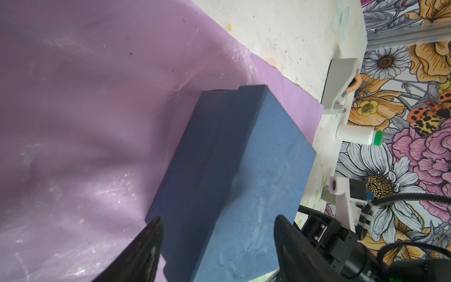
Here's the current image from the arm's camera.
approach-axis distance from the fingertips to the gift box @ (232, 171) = 0.016 meters
